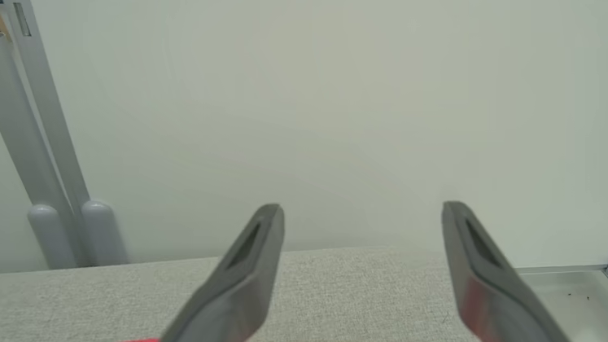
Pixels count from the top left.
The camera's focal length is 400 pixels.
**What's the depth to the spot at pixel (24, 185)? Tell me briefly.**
Approximately 56.7 centimetres.

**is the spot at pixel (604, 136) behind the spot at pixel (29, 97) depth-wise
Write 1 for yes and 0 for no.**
1

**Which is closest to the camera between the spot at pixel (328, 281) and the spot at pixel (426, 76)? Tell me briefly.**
The spot at pixel (328, 281) is closer to the camera.

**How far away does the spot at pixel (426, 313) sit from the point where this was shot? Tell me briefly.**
About 30.9 centimetres from the camera.

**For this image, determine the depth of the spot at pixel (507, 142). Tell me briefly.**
It's roughly 63.7 centimetres from the lens.

